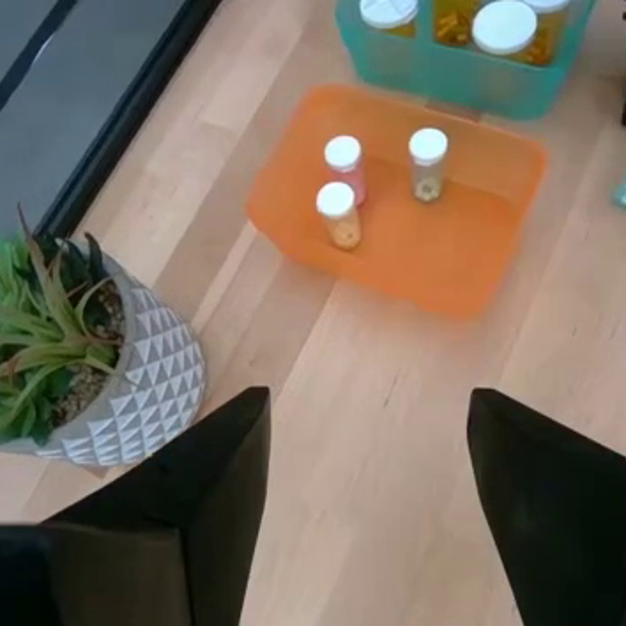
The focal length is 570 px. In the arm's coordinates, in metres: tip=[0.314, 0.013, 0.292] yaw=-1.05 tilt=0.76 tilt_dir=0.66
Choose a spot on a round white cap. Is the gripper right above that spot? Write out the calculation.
Round white cap: at (336, 195)
Going straight down, the gripper lands at: (394, 525)
Gap right in the image: about -0.026 m
Gap up in the image: about 0.216 m
Image right, in the arm's axes = (cos(yaw), sin(yaw)) = (cos(-1.05), sin(-1.05)) = (0.498, -0.867)
Image up, in the arm's axes = (-sin(yaw), cos(yaw)) = (0.867, 0.498)
Move = gap right * image right + gap up * image up = -0.026 * (0.498, -0.867) + 0.216 * (0.867, 0.498) = (0.174, 0.130) m
Goal = tip + move = (0.314, 0.013) + (0.174, 0.130) = (0.488, 0.143) m
Distance to move = sqrt(0.174^2 + 0.130^2) = 0.217 m
Lined up (within 0.02 m)? 0.217 >= 0.02, so no
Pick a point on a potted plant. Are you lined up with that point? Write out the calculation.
Potted plant: at (57, 354)
Going straight down, the gripper lands at: (394, 525)
Gap right in the image: about -0.170 m
Gap up in the image: about 0.079 m
Image right, in the arm's axes = (cos(yaw), sin(yaw)) = (cos(-1.05), sin(-1.05)) = (0.498, -0.867)
Image up, in the arm's axes = (-sin(yaw), cos(yaw)) = (0.867, 0.498)
Move = gap right * image right + gap up * image up = -0.170 * (0.498, -0.867) + 0.079 * (0.867, 0.498) = (-0.016, 0.187) m
Goal = tip + move = (0.314, 0.013) + (-0.016, 0.187) = (0.298, 0.200) m
Distance to move = sqrt((-0.016)^2 + 0.187^2) = 0.188 m
Lined up (within 0.02 m)? 0.188 >= 0.02, so no
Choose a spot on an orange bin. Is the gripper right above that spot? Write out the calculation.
Orange bin: at (430, 257)
Going straight down, the gripper lands at: (394, 525)
Gap right in the image: about 0.040 m
Gap up in the image: about 0.196 m
Image right, in the arm's axes = (cos(yaw), sin(yaw)) = (cos(-1.05), sin(-1.05)) = (0.498, -0.867)
Image up, in the arm's axes = (-sin(yaw), cos(yaw)) = (0.867, 0.498)
Move = gap right * image right + gap up * image up = 0.040 * (0.498, -0.867) + 0.196 * (0.867, 0.498) = (0.190, 0.063) m
Goal = tip + move = (0.314, 0.013) + (0.190, 0.063) = (0.504, 0.076) m
Distance to move = sqrt(0.190^2 + 0.063^2) = 0.200 m
Lined up (within 0.02 m)? 0.200 >= 0.02, so no
